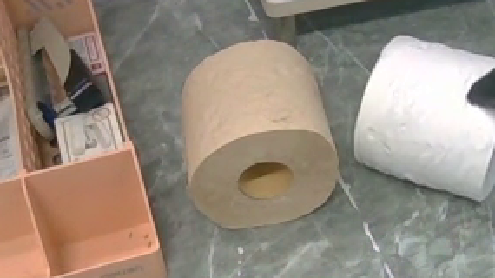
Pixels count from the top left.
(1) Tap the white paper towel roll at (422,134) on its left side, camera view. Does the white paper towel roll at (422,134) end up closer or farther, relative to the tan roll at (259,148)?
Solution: farther
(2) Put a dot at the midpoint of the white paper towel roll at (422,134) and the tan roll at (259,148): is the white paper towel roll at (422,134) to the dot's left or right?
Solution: right
